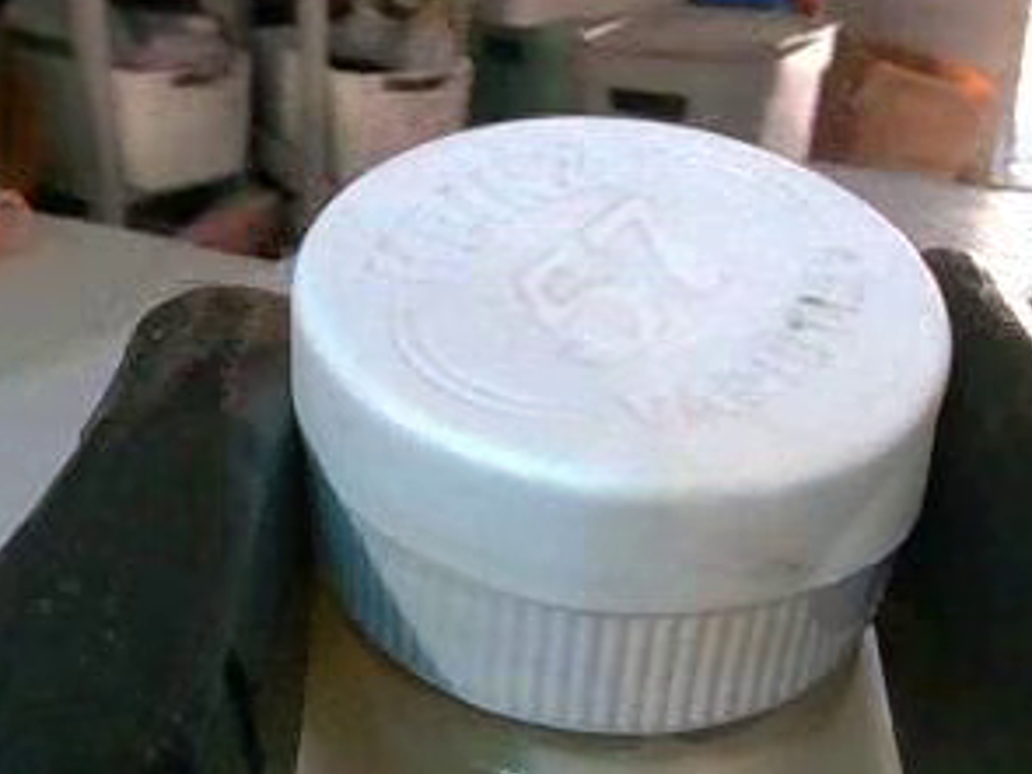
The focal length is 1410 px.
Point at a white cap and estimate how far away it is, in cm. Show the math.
Location: (624, 362)
Edge pixels: (302, 425), (932, 425)
Size in the image = 932 − 302 = 630 px
True size ≈ 3.2 cm
Distance = focal length × true size / size in the image = 1410 × 3.2 / 630 = 7.2 cm
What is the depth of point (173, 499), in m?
0.068
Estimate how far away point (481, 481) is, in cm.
6.7
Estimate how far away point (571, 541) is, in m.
0.067
